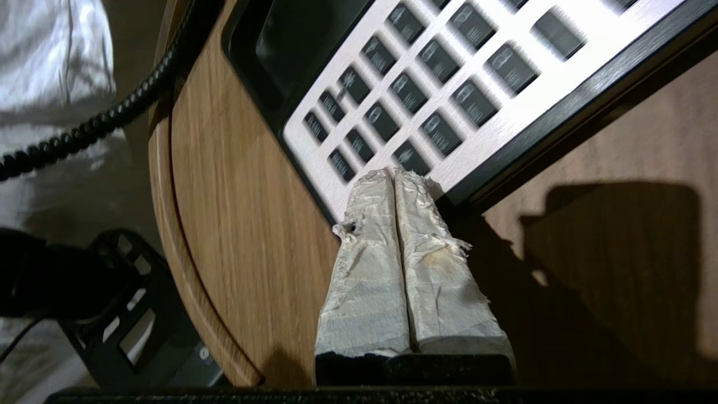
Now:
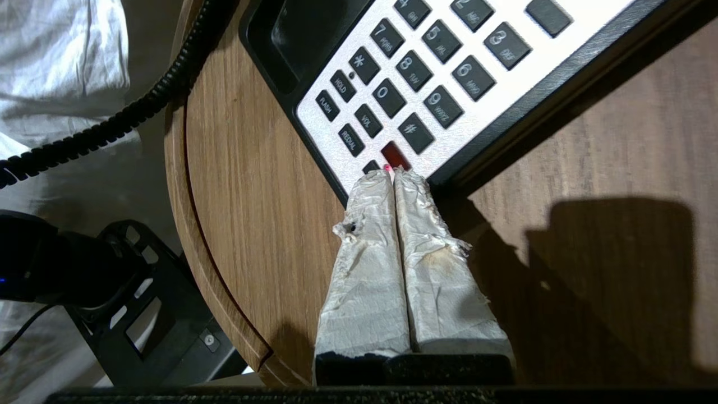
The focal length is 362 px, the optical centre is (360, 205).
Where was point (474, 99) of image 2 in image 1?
[477, 124]
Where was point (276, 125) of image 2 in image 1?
[263, 142]
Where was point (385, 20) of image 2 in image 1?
[376, 36]
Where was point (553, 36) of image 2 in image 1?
[566, 57]
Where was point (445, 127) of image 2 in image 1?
[444, 155]
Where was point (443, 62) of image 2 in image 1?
[441, 83]
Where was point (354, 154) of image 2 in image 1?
[346, 179]
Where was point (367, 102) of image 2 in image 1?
[359, 124]
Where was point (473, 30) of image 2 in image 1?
[474, 50]
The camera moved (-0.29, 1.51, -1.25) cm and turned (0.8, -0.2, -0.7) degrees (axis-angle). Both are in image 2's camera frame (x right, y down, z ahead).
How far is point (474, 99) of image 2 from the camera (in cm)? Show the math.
Same point in image 1: (477, 124)
Lens distortion: small
Without the rotation = (477, 124) rotated by (-0.8, 0.2, 0.7) degrees = (479, 131)
Disparity in y = 131 − 99 = 32 px
Pixels from centre = 131 − 205 = -74 px
Depth = (focal length × move down − pixels from centre × move ahead) / disparity = (362 × 1.51 − (-74) × (-1.25)) / 32 = (546.62 − 92.5) / 32 = 454.12 / 32 = 14.2 cm
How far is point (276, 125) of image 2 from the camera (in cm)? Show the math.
Same point in image 1: (263, 142)
Lens distortion: small
Without the rotation = (263, 142) rotated by (-0.8, 0.2, 0.7) degrees = (265, 146)
Disparity in y = 146 − 125 = 21 px
Pixels from centre = 146 − 205 = -59 px
Depth = (focal length × move down − pixels from centre × move ahead) / disparity = (362 × 1.51 − (-59) × (-1.25)) / 21 = (546.62 − 73.75) / 21 = 472.87 / 21 = 22.5 cm
